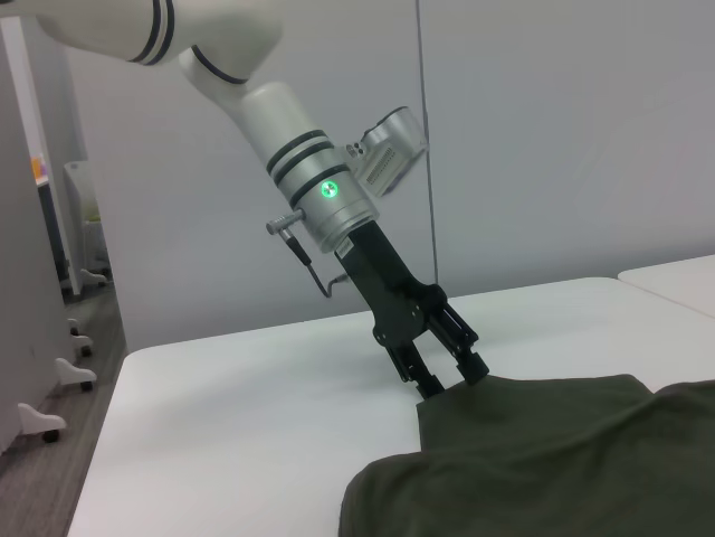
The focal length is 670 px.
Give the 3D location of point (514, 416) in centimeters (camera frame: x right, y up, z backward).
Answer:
(11.6, -11.3, -52.6)

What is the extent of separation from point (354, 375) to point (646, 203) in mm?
510

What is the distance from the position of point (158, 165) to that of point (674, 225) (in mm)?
678

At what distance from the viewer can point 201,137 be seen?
78.5cm

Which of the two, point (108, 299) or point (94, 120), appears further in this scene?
point (108, 299)

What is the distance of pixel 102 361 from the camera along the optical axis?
286.7 cm

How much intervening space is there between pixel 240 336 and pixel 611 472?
461 mm

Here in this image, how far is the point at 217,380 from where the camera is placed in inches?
25.89

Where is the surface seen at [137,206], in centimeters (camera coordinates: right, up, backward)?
(-26.3, 7.4, -79.1)

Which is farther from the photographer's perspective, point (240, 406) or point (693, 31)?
point (693, 31)

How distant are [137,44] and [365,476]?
0.323 m

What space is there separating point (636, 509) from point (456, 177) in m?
0.541

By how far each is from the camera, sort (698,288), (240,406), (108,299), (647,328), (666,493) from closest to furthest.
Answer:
(666,493), (240,406), (647,328), (698,288), (108,299)

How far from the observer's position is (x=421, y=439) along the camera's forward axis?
51.3cm

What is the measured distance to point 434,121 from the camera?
33.33 inches

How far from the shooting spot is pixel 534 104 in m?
0.860

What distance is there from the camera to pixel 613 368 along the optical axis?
606 millimetres

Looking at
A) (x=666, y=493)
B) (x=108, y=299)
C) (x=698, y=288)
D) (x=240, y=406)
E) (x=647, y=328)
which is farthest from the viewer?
(x=108, y=299)

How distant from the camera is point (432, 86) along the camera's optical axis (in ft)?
2.743

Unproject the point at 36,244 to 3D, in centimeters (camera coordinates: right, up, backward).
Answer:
(-121.1, 9.5, -252.5)

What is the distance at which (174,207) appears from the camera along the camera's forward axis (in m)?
0.799

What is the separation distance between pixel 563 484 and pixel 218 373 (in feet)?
1.216

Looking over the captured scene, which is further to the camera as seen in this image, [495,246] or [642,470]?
[495,246]
